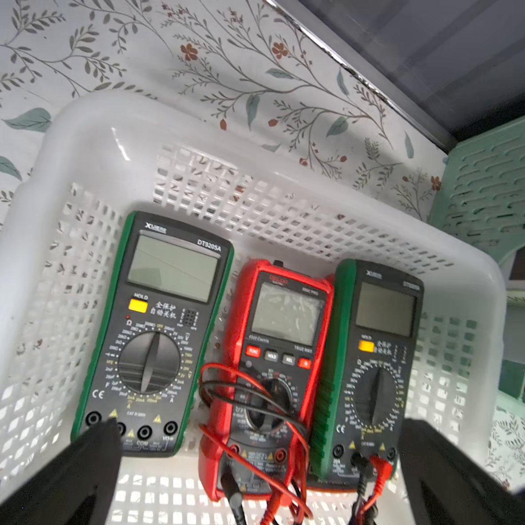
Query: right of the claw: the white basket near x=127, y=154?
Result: No.
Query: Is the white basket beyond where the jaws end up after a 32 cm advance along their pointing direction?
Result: No.
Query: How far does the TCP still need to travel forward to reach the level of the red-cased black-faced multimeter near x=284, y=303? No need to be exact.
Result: 14 cm.
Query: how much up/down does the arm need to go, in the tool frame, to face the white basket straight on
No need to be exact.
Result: 6 cm up.
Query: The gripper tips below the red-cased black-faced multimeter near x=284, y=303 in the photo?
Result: Yes.
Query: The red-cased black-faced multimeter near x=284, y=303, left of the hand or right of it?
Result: Right.
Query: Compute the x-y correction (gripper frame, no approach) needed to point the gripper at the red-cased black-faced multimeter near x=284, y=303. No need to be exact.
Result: 2 cm right, 5 cm down.
